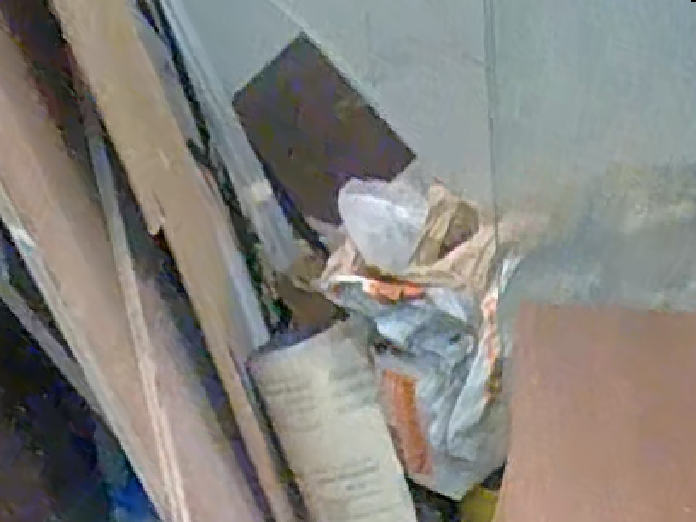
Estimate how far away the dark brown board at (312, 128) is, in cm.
166.7
